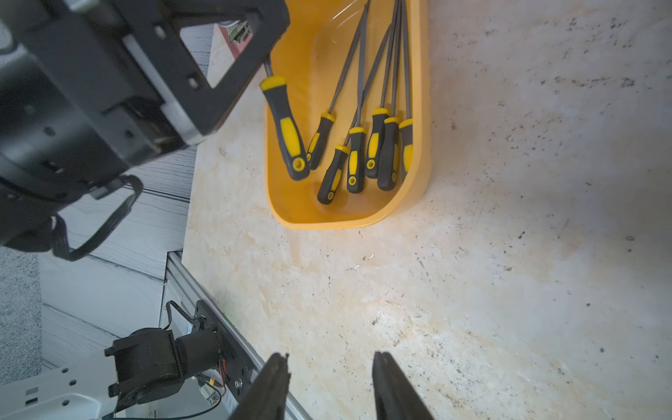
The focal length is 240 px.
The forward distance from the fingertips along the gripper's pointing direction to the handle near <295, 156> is 9.2 centimetres.
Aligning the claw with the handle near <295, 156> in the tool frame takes 2.5 centimetres left and 5.3 centimetres up.
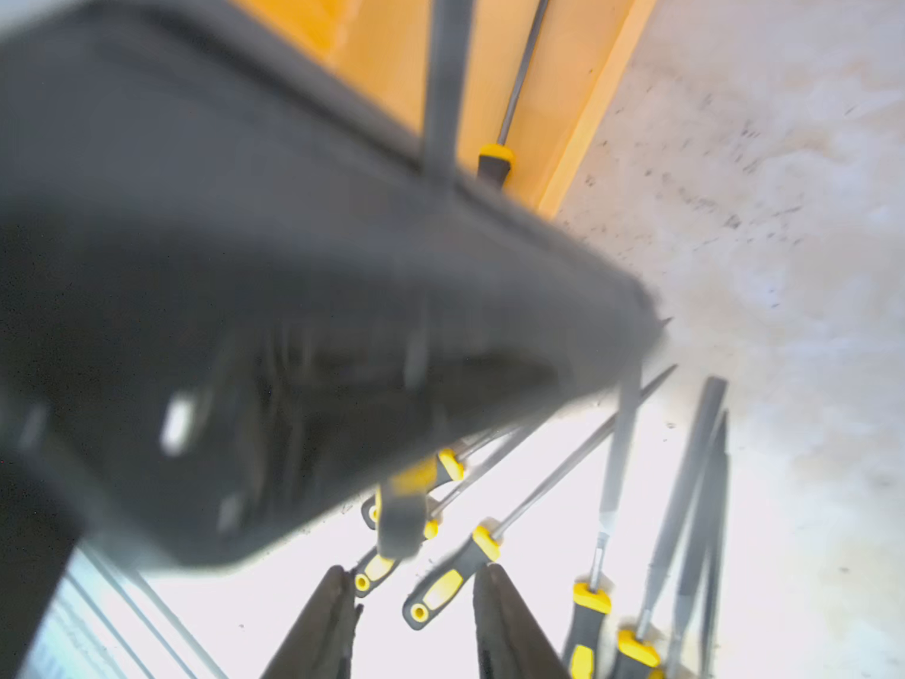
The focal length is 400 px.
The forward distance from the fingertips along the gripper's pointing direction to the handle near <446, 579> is 7.2 centimetres.
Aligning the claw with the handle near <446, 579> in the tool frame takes 1.4 centimetres right and 11.1 centimetres down.
